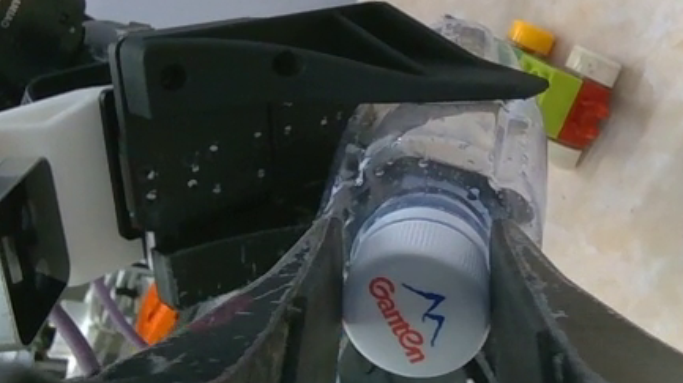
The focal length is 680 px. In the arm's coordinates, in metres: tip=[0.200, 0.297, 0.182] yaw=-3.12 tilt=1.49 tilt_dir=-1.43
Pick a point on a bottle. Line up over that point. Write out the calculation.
Bottle: at (440, 163)
Where the gripper would land: (420, 231)
Error right in the image ≈ -0.005 m (measured in the arm's xy plane; from this camera angle, the point appears right of the landing spot)
Error up in the image ≈ 0.022 m
Image right, in the arm's axes = (cos(yaw), sin(yaw)) = (cos(-3.12), sin(-3.12)) = (-1.000, -0.022)
Image up, in the arm's axes = (-sin(yaw), cos(yaw)) = (0.022, -1.000)
Move = error right × image right + error up × image up = -0.005 × (-1.000, -0.022) + 0.022 × (0.022, -1.000) = (0.005, -0.022) m
New position = tip + move = (0.200, 0.297) + (0.005, -0.022) = (0.205, 0.275) m
Distance to move = √(0.005² + (-0.022)²) = 0.023 m
Lined up before the move (within 0.02 m)? 0.023 ≥ 0.02, so no
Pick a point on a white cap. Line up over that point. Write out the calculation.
White cap: at (417, 278)
Where the gripper would land: (420, 231)
Error right in the image ≈ 0.005 m
Error up in the image ≈ -0.013 m
Image right, in the arm's axes = (cos(yaw), sin(yaw)) = (cos(-3.12), sin(-3.12)) = (-1.000, -0.022)
Image up, in the arm's axes = (-sin(yaw), cos(yaw)) = (0.022, -1.000)
Move = error right × image right + error up × image up = 0.005 × (-1.000, -0.022) + (-0.013) × (0.022, -1.000) = (-0.005, 0.013) m
New position = tip + move = (0.200, 0.297) + (-0.005, 0.013) = (0.195, 0.310) m
Distance to move = √((-0.005)² + 0.013²) = 0.014 m
Lined up before the move (within 0.02 m)? 0.014 < 0.02, so yes
